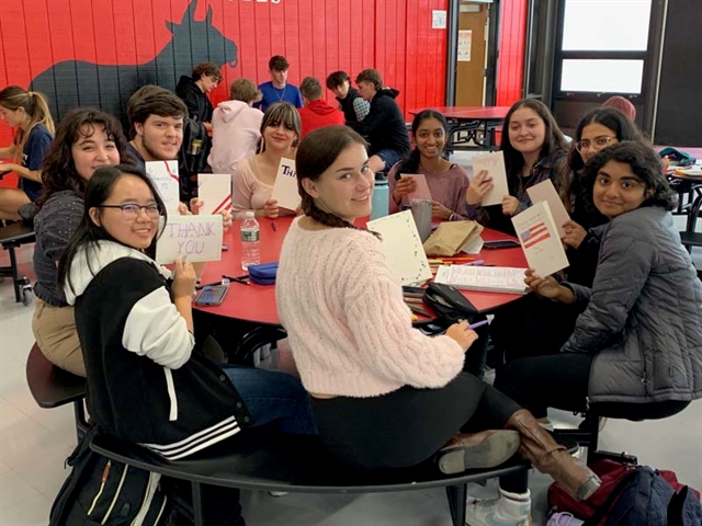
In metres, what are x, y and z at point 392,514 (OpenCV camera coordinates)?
(0.14, 0.84, 2.28)

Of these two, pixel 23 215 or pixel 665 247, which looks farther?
pixel 23 215

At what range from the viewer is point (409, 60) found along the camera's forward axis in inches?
374

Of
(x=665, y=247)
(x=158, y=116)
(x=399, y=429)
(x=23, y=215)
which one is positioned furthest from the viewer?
(x=23, y=215)

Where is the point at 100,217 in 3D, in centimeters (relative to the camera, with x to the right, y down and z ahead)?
(-68, -12, 187)

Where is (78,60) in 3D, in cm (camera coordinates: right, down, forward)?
(-250, -186, 628)

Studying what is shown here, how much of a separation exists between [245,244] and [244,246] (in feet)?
0.06

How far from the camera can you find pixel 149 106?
9.68ft

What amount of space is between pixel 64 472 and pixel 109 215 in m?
1.22

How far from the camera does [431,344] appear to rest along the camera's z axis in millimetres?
1628

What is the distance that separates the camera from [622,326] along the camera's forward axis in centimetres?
203

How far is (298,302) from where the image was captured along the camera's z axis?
1.61m

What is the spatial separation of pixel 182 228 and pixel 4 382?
5.83 feet

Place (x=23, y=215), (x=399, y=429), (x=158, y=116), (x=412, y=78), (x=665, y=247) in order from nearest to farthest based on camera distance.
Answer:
(x=399, y=429) → (x=665, y=247) → (x=158, y=116) → (x=23, y=215) → (x=412, y=78)

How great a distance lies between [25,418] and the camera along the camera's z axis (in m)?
2.96

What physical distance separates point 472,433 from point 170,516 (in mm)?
943

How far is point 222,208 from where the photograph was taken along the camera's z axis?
2836 millimetres

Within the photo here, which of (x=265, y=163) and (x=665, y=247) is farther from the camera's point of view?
(x=265, y=163)

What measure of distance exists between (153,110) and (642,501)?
7.77ft

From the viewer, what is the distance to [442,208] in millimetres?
3172

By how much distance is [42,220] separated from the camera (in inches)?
84.8

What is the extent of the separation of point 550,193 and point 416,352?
4.06ft

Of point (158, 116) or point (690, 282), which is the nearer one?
point (690, 282)
